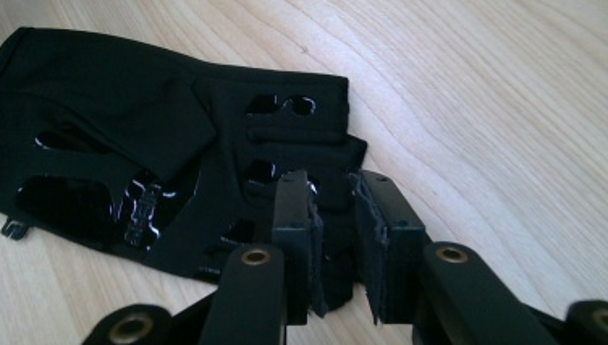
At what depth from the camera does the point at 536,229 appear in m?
0.141

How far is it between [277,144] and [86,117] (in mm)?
90

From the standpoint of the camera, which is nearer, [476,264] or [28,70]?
[476,264]

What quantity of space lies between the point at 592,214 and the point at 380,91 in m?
0.100

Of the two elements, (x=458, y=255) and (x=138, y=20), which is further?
(x=138, y=20)

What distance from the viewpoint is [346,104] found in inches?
6.27

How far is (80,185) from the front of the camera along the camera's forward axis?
0.148 m

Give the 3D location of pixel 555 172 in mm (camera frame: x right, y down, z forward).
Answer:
(105, 0, 147)

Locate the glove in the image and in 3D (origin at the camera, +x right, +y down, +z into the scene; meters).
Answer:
(122, 157), at (-0.080, -0.006, 0.153)

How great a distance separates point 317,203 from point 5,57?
0.176m

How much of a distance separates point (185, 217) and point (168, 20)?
0.369 feet

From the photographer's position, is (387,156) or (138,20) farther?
(138,20)

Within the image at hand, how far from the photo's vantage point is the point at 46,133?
0.156m

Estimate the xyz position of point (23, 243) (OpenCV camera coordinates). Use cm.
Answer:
(-13.0, 3.3, 16.0)

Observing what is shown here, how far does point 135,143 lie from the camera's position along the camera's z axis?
0.157 meters

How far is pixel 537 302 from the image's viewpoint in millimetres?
134

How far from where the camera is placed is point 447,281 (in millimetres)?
63

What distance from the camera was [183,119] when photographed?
16.1 cm
